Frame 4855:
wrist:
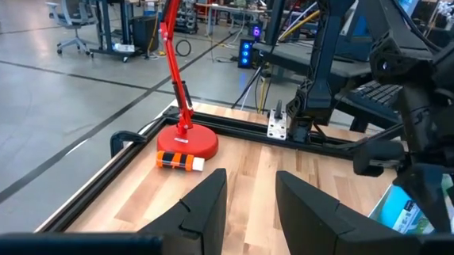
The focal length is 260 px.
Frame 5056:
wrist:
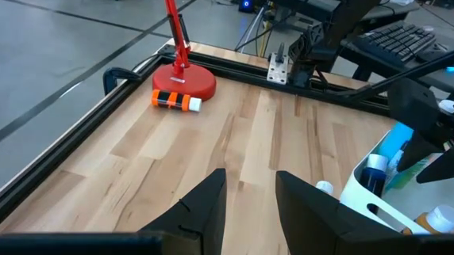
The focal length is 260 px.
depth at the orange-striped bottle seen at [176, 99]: 0.52 meters.
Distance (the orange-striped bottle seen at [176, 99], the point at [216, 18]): 3.49 meters.
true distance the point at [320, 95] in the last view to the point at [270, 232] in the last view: 0.41 meters.
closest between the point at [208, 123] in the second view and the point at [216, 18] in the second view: The point at [208, 123] in the second view.
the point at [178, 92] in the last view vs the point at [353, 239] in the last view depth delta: 0.49 meters.
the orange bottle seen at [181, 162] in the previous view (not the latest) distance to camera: 0.54 meters.
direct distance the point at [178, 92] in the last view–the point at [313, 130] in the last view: 0.30 meters.
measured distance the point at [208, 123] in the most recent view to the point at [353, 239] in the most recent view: 0.47 meters.
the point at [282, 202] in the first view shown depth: 0.09 meters.
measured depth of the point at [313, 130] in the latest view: 0.55 meters.
